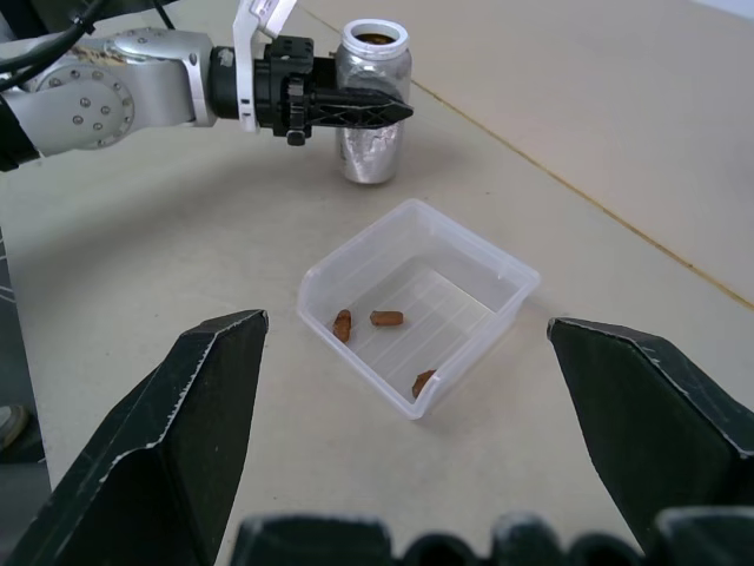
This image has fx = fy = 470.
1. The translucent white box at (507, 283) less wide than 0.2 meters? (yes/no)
yes
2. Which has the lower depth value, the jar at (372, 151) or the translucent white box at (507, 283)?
the translucent white box
